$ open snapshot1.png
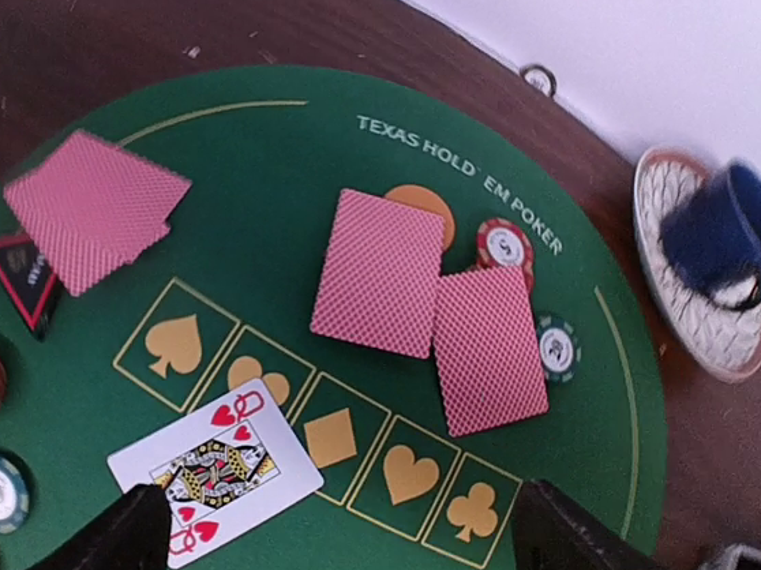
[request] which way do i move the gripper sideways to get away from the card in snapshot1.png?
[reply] Right.
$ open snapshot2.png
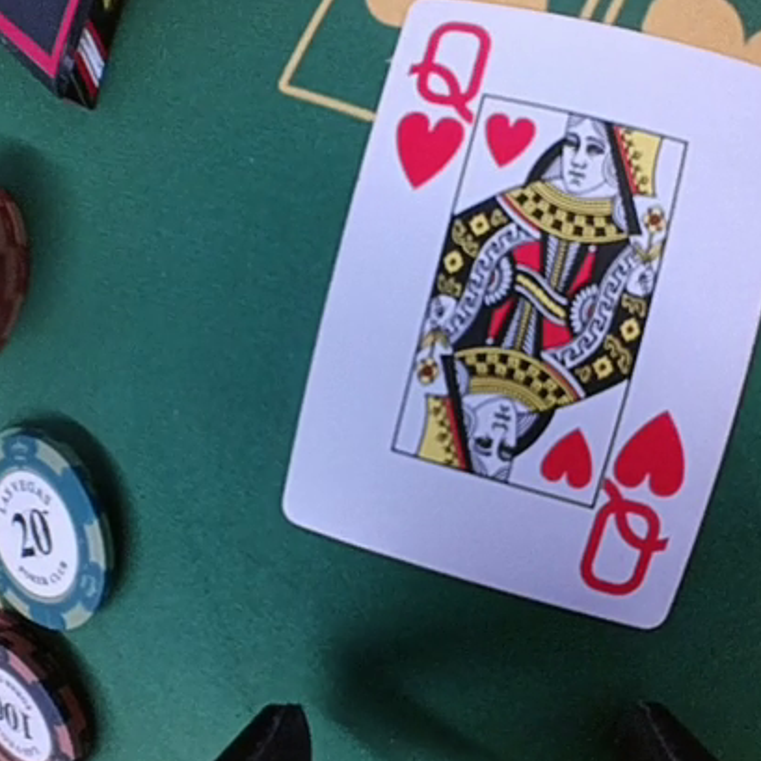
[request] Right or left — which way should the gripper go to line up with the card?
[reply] Right.
